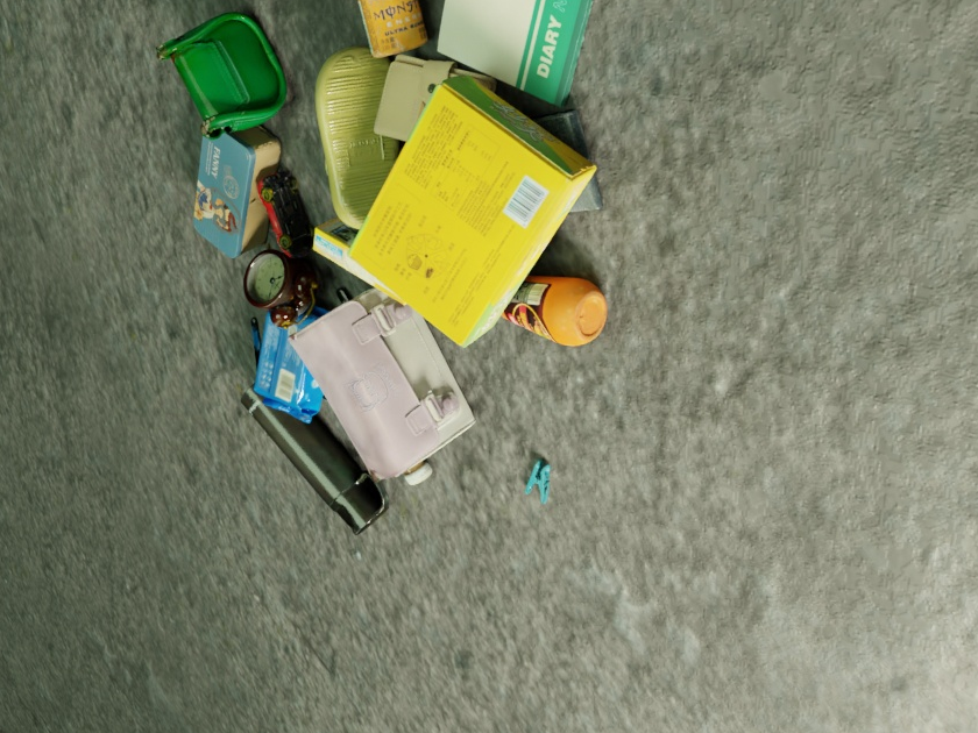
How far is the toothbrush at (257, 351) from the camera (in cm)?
150.7
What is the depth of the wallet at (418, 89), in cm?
106.0
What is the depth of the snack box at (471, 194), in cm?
102.2
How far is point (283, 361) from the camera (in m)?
1.35
